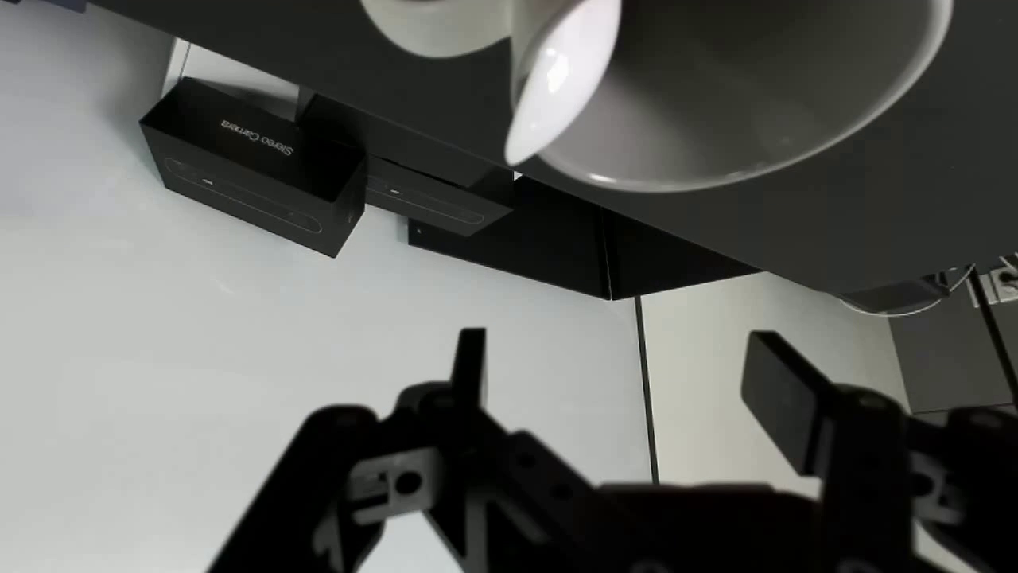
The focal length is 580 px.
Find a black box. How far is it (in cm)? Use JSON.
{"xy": [277, 176], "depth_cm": 56.7}
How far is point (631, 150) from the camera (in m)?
0.166
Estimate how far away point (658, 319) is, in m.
1.191
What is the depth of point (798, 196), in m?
0.448
